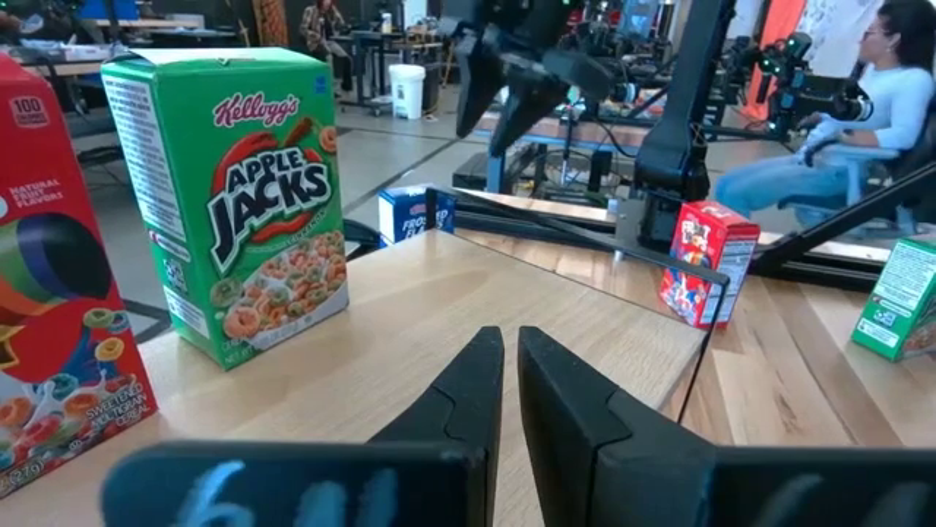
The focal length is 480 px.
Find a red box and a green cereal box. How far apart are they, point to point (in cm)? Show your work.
Red box: at (717, 234), depth ≈ 47.2 cm
Green cereal box: at (223, 111), depth ≈ 16.7 cm
Offset across the image ≈ 33.5 cm
Depth offset = 47.2 − 16.7 = 30.5 cm
Total distance = √(offset across the image² + depth offset²) = √(33.5² + 30.5²) = 45.3 cm
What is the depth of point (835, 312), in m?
0.57
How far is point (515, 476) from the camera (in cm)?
16.5
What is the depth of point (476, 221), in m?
0.73
